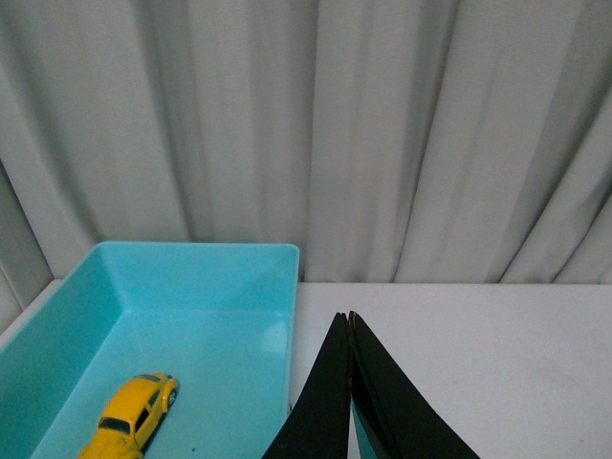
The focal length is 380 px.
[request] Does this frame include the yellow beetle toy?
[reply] yes
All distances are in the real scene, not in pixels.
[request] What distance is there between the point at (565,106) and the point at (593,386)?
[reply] 30.9 centimetres
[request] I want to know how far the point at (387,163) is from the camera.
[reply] 43.7 centimetres
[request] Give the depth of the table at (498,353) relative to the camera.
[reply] 45.1 centimetres
